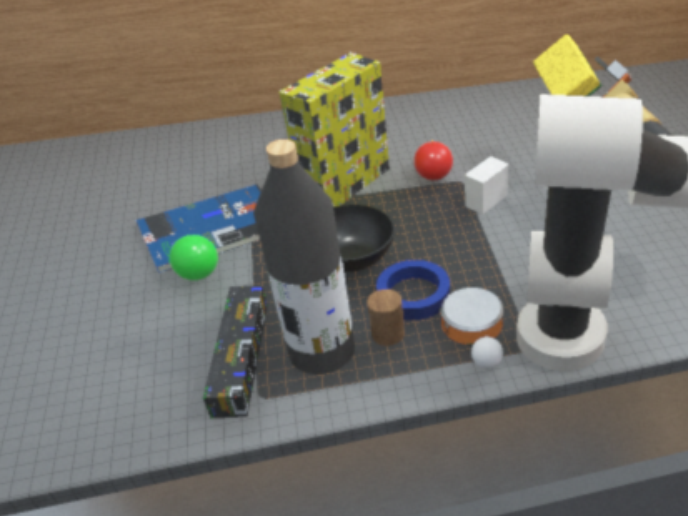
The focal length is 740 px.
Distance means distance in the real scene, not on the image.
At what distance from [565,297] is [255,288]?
0.432 metres

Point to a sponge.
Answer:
(567, 70)

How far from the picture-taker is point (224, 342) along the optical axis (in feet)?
3.207

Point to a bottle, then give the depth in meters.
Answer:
[304, 263], 0.852 meters

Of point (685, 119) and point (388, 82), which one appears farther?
point (388, 82)

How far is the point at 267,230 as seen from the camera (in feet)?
2.734

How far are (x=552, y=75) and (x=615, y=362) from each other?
44.5cm

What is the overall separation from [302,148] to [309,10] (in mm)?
366

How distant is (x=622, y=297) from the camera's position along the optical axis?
1.010 meters

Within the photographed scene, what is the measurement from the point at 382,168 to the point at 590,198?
1.999 ft

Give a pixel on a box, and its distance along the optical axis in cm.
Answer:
[487,185], 117.0 cm

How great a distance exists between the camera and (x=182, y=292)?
3.707ft

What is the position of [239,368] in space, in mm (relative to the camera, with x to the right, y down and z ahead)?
(-128, 138, 937)

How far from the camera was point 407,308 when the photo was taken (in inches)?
39.81

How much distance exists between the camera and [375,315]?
3.152 ft

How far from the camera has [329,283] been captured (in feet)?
2.899

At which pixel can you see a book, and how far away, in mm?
[207,220], 1242 mm

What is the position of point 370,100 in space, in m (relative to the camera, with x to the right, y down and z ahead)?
(0.045, -0.254, 1.220)

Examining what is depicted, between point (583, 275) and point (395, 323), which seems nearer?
point (583, 275)

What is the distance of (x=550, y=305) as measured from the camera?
0.888m

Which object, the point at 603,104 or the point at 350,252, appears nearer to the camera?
the point at 603,104
